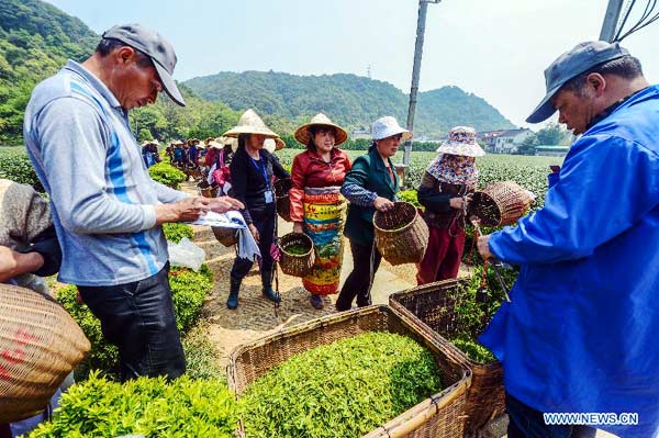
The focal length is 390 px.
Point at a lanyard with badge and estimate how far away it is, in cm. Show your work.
Pixel: (266, 179)
Endpoints: (259, 154), (271, 202)
Apparent span = √((271 − 259)² + (202 − 154)²) = 49 px
Actual span ≈ 37.6 cm
Depth = focal length × actual span / apparent span = 390 × 37.6 / 49 = 299.3 cm
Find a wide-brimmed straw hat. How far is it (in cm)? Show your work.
Pixel: (254, 127)
Endpoints: (238, 123), (285, 143)
Apparent span = √((285 − 238)² + (143 − 123)²) = 51 px
Actual span ≈ 38.2 cm
Depth = focal length × actual span / apparent span = 390 × 38.2 / 51 = 292.1 cm
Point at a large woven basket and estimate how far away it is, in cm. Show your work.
Pixel: (401, 234)
Endpoints: (394, 202), (410, 262)
Apparent span = √((410 − 394)² + (262 − 202)²) = 62 px
Actual span ≈ 34.0 cm
Depth = focal length × actual span / apparent span = 390 × 34.0 / 62 = 213.9 cm
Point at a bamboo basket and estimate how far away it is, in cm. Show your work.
Pixel: (500, 204)
Endpoints: (468, 213), (532, 197)
Apparent span = √((532 − 468)² + (213 − 197)²) = 66 px
Actual span ≈ 36.9 cm
Depth = focal length × actual span / apparent span = 390 × 36.9 / 66 = 218.0 cm
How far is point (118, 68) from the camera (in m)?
1.372
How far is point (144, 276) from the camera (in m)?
1.411
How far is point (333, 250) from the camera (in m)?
3.018
